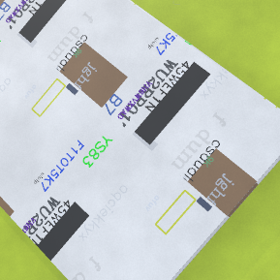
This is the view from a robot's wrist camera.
depth of the book at pixel (98,129): 329 millimeters.
depth at the spot at pixel (41,41): 353 millimeters.
real distance the book at pixel (98,129) to the spot at pixel (45,219): 67 millimeters.
